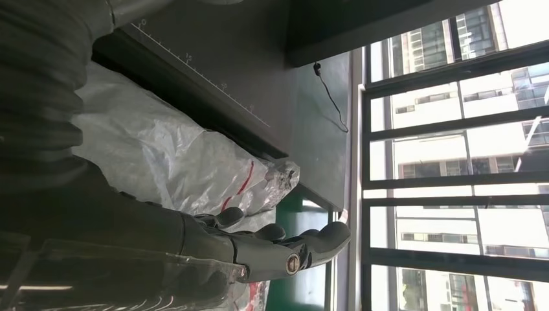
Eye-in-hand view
What's the depth of the spot at pixel (515, 55) in this frame? Roughly is fine. Answer in a sentence.
From the viewpoint of this photo, the spot at pixel (515, 55) is 2.0 m away.
Kindly provide the distance between the spot at pixel (127, 41) and the spot at pixel (428, 297). Roughly is fine. Answer in a sentence.
Measured point to point, the spot at pixel (127, 41) and the spot at pixel (428, 297) are 2.6 m apart.
is the spot at pixel (423, 79) closer than 0.9 m to the camera
no
camera to the spot at pixel (127, 41) distance pls
Roughly is fine. Answer in a sentence.
The spot at pixel (127, 41) is at a depth of 0.2 m.
Between the spot at pixel (428, 297) and the spot at pixel (330, 177), what's closest to the camera? Answer in a sentence.
Comparing the spot at pixel (428, 297) and the spot at pixel (330, 177), the smaller distance from the camera belongs to the spot at pixel (330, 177).
Estimate the real-world distance between the spot at pixel (515, 55) and the spot at pixel (423, 79). Roughly is fine. Answer in a sentence.
Going straight from the spot at pixel (515, 55) to the spot at pixel (423, 79) covers 0.6 m.
